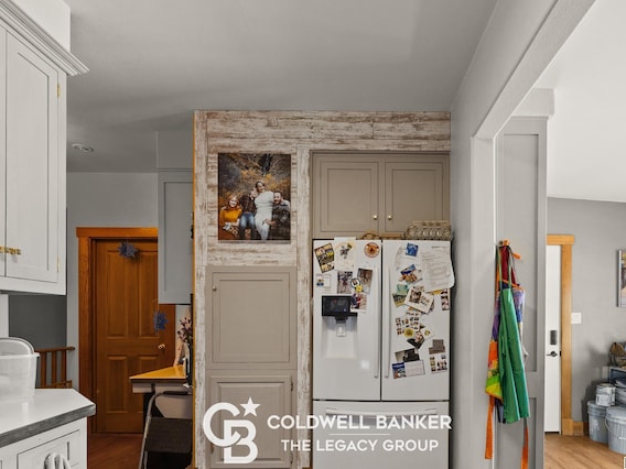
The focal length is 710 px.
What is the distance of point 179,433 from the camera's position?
5.06 meters

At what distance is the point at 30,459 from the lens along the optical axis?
2.42 metres

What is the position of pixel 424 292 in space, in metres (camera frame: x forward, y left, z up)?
(4.51, -0.71, -0.37)

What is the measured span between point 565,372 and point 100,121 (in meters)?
5.20

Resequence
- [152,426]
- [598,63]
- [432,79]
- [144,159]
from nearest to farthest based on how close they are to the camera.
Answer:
[598,63]
[432,79]
[152,426]
[144,159]

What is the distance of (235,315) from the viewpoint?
483 centimetres

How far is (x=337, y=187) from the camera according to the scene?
16.2 ft

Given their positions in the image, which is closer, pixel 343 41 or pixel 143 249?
pixel 343 41

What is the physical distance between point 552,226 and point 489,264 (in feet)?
12.9

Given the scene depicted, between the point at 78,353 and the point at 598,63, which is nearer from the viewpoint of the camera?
the point at 598,63

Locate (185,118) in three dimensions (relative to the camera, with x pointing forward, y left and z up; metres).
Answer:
(5.12, 0.92, 0.84)

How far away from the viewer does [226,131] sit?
488 cm

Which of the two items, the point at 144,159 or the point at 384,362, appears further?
the point at 144,159

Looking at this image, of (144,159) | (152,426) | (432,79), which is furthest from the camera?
(144,159)

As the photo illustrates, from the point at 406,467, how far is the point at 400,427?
24cm

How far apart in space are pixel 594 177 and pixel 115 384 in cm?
505

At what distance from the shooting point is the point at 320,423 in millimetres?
4540

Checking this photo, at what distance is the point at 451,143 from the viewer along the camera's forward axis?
4825mm

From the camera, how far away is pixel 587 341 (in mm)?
7401

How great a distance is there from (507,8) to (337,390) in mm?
2621

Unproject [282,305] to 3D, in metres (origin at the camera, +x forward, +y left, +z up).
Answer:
(4.84, 0.21, -0.48)

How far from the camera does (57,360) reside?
716 cm

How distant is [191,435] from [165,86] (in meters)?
2.44
